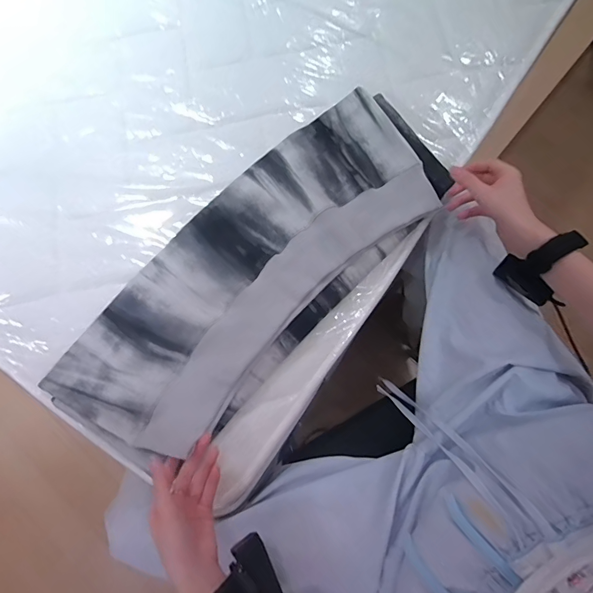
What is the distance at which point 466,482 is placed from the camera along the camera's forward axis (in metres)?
0.394

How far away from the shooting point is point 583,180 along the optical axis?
1204 millimetres

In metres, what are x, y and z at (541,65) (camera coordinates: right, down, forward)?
(0.730, -0.688, 1.160)

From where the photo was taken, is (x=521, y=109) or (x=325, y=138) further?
(x=521, y=109)

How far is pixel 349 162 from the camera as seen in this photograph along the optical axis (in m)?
0.552

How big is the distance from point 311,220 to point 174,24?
1.449ft

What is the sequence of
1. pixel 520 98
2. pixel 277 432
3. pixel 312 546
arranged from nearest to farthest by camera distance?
pixel 312 546 < pixel 277 432 < pixel 520 98

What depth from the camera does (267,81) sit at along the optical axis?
62.5 cm

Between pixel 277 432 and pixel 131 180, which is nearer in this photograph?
pixel 277 432

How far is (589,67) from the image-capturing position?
1277 millimetres

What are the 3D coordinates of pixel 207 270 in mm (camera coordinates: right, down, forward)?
(-115, -34, 502)

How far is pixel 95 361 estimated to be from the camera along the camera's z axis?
1.642 feet

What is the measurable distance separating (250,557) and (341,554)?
10.3 cm

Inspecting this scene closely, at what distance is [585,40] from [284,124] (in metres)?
1.118

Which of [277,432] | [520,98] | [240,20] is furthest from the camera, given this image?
[520,98]

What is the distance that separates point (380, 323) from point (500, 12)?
0.667 metres

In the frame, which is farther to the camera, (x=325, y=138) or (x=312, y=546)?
(x=325, y=138)

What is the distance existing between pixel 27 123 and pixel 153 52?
0.227 metres

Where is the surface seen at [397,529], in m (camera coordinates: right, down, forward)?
(0.116, 0.268, 0.447)

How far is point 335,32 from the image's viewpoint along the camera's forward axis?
0.629 m

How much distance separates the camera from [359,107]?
57.8 centimetres

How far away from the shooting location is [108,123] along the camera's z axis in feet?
1.978

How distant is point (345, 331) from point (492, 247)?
0.241 m
